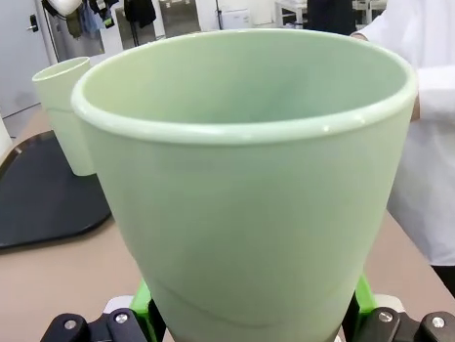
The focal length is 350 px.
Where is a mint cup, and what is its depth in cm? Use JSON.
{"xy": [244, 148], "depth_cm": 5.0}
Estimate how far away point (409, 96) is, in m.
0.06
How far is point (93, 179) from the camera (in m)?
0.47
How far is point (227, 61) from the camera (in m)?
0.11
